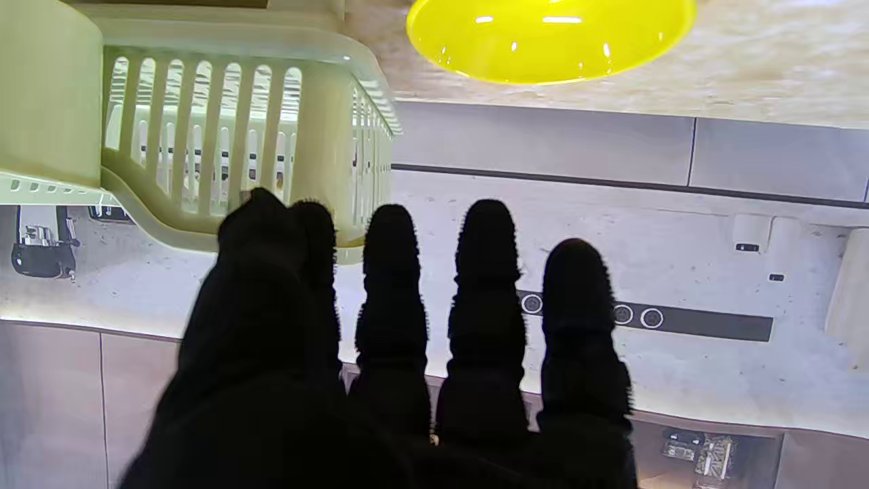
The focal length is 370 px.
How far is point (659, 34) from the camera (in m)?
0.19
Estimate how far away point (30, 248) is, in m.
0.64
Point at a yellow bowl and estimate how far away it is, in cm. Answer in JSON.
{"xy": [550, 37], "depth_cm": 23.4}
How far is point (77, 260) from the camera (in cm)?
63.9
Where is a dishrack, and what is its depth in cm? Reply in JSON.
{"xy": [205, 136], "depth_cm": 24.2}
